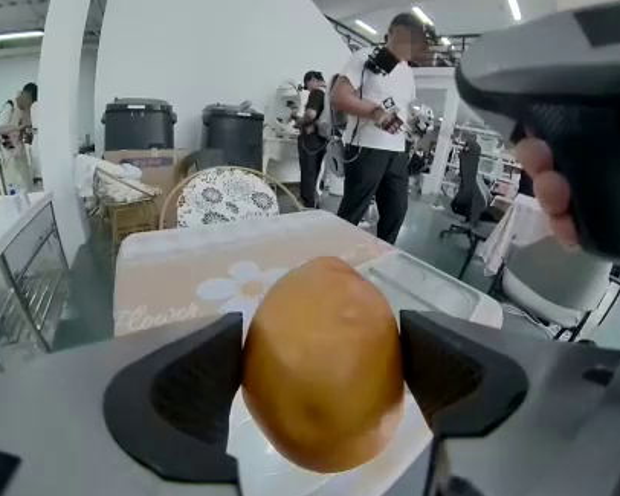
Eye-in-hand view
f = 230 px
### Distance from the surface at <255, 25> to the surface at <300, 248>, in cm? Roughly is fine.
296 centimeters

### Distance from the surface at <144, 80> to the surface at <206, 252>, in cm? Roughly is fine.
244 centimeters

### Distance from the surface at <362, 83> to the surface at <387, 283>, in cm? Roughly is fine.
104 centimeters

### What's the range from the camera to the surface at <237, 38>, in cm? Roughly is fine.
188 centimeters

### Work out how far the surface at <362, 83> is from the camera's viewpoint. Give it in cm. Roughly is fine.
95 centimeters

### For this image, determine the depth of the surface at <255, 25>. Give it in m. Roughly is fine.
1.89 meters

